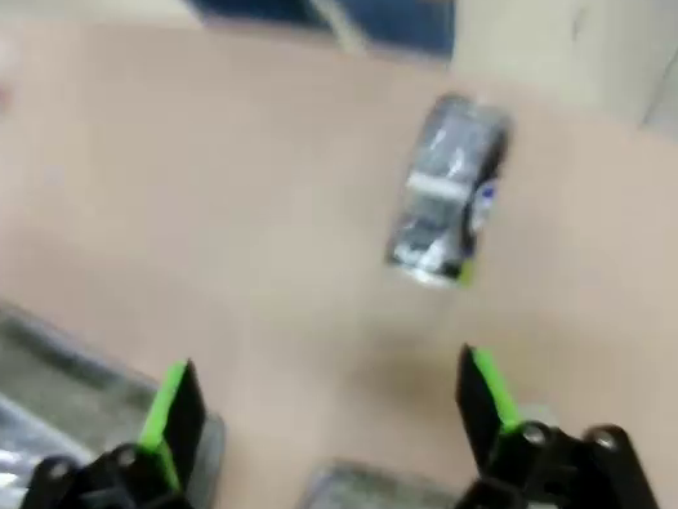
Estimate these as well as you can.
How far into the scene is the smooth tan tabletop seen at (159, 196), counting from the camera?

around 0.350 m

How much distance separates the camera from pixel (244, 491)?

around 0.323 m

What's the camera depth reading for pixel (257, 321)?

around 0.327 m

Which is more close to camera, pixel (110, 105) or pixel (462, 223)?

pixel (462, 223)

